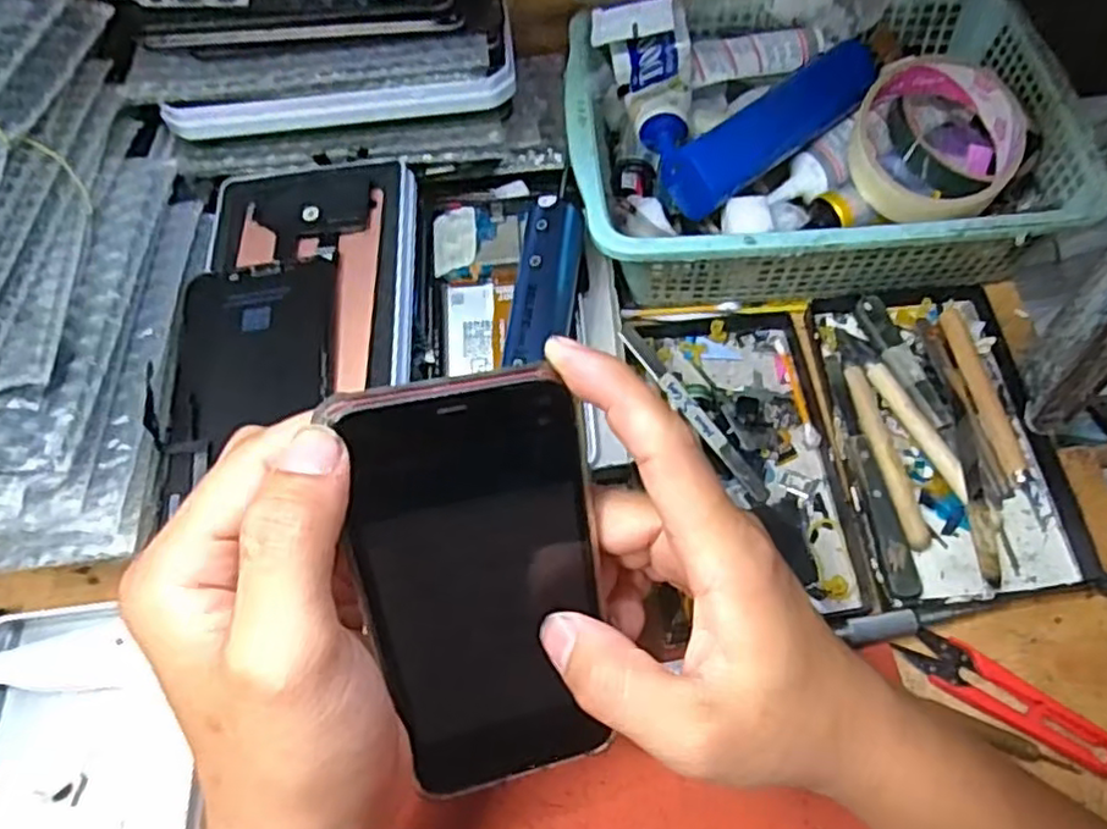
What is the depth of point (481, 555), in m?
0.247
